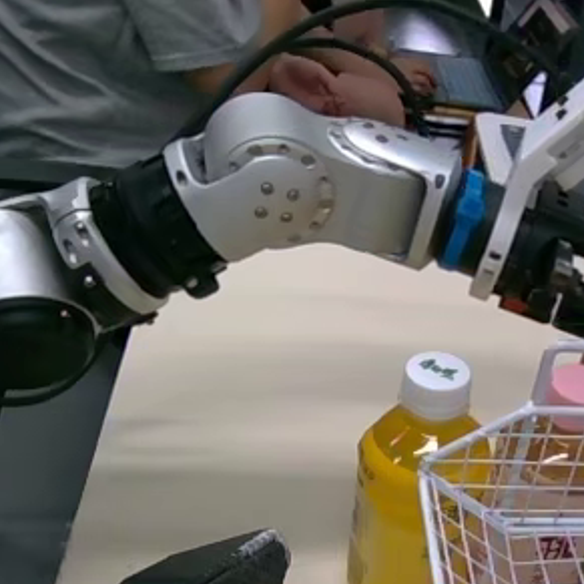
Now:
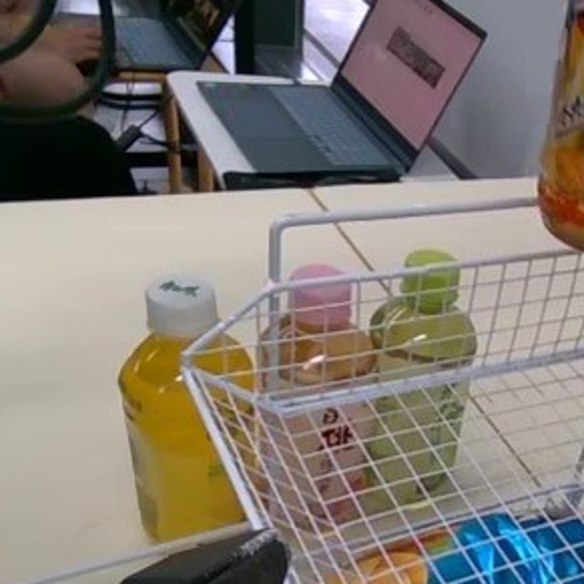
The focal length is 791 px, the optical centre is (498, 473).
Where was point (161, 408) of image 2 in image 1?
[391, 481]
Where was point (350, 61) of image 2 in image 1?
out of view
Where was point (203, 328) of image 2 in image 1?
[451, 412]
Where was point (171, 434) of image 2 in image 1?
[394, 511]
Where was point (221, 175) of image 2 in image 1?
hidden
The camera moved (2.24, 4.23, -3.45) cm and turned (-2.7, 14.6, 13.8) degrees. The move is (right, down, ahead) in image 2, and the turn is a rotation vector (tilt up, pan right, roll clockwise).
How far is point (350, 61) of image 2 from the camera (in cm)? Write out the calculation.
In image 1: out of view, so can't triangulate
Depth by eye ≈ 137.7 cm
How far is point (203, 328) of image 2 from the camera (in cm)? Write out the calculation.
In image 1: (451, 412)
Lens distortion: small
Corrected for the turn = (451, 412) rotated by (2.7, -14.6, -13.8) degrees = (223, 409)
Disparity in y = 409 − 328 = 81 px
Pixels from centre = 409 − 473 = -64 px
Depth = (focal length × move down − pixels from centre × move ahead) ÷ disparity = (791 × 4.23 − (-64) × (-3.45)) ÷ 81 = (3345.93 − 220.8) ÷ 81 = 3125.13 ÷ 81 = 38.6 cm
